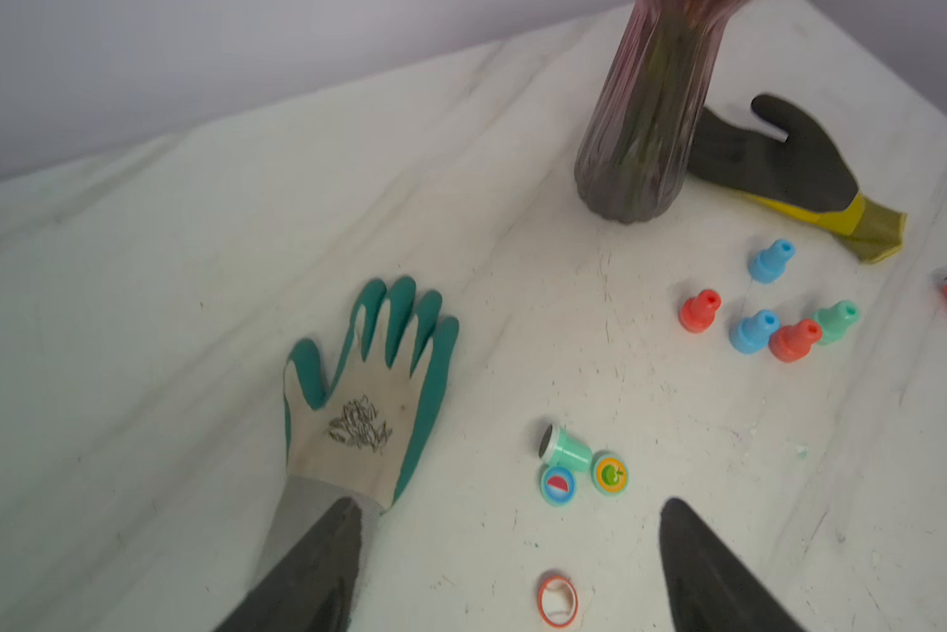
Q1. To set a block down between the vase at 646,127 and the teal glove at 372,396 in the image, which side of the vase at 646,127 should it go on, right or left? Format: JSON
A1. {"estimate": "left"}

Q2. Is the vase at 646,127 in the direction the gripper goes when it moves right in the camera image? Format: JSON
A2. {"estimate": "yes"}

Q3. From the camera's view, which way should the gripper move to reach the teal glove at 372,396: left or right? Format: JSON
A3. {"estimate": "left"}

